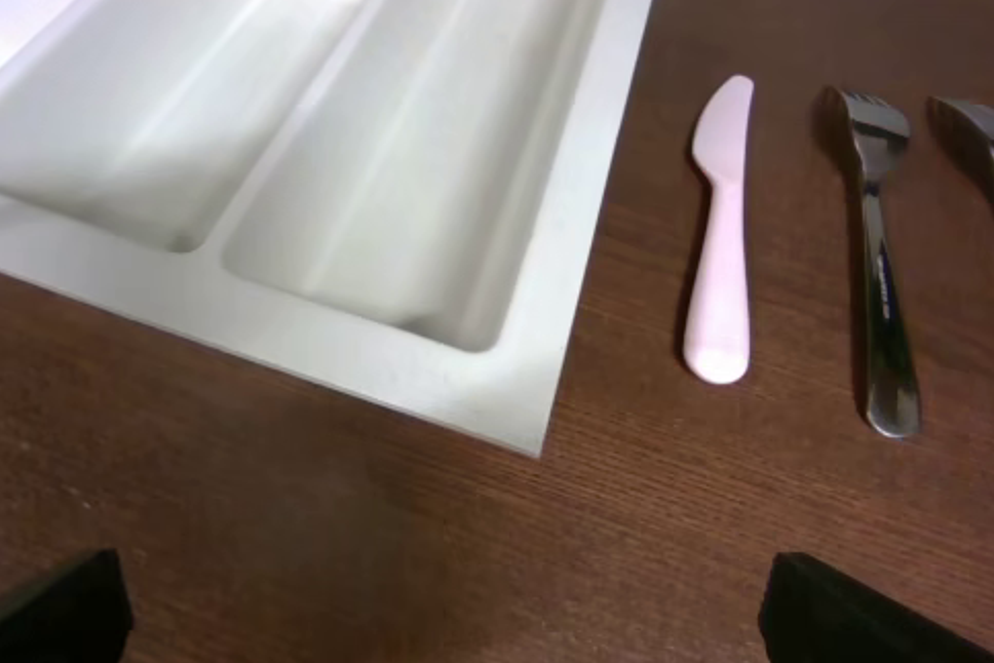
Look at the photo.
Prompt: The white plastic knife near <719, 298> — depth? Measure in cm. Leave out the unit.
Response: 23.6

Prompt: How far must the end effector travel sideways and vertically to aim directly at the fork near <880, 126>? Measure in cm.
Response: right by 19.0, then up by 3.7

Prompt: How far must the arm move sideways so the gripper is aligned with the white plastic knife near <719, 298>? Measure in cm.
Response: right by 9.9

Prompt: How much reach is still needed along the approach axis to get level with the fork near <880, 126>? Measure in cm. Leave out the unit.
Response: 22.8

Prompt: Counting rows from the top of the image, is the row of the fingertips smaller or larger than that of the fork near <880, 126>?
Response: larger

